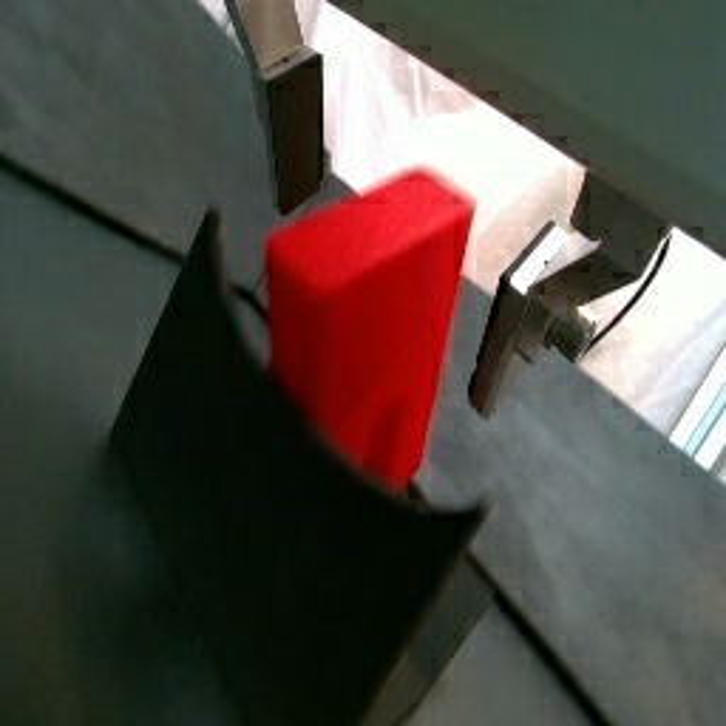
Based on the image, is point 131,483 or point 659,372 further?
point 659,372

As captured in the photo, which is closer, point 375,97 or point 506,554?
point 506,554

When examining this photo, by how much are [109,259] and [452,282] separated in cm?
24.8

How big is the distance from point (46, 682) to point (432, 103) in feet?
2.343

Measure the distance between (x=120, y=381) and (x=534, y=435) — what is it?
1.018 feet

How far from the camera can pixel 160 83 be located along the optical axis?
383mm

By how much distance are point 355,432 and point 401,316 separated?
1.35 inches

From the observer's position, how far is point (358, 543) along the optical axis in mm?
107

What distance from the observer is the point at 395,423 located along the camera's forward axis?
16.5 cm

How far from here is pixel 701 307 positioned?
1.510 ft

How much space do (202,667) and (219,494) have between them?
0.116ft

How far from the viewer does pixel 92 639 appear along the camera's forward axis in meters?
0.106

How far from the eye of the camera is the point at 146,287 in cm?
30.3

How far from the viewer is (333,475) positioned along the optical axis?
0.372 ft

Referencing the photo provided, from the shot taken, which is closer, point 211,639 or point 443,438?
point 211,639

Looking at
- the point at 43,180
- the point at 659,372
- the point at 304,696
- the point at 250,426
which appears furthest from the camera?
the point at 659,372

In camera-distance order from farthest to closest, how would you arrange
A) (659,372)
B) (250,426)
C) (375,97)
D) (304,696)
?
(375,97) → (659,372) → (250,426) → (304,696)

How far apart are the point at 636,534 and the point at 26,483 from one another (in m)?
0.365

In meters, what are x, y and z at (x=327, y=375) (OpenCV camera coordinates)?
(-0.007, 0.002, 0.122)

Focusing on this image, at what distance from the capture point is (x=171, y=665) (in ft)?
0.378

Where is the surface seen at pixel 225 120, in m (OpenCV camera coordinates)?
(-0.130, -0.186, 0.445)

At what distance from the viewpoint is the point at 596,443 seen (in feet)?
1.207

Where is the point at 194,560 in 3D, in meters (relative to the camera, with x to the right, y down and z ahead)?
(-0.049, 0.044, 0.134)
